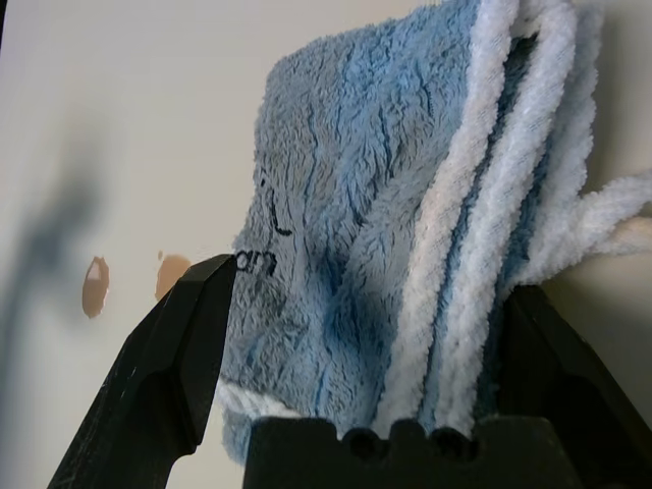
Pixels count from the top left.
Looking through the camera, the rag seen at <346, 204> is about 0.130 m away.
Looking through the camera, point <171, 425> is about 0.080 m away.
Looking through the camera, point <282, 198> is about 0.146 m away.
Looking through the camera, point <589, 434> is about 0.074 m away.
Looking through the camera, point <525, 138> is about 0.096 m away.
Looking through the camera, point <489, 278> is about 0.098 m away.
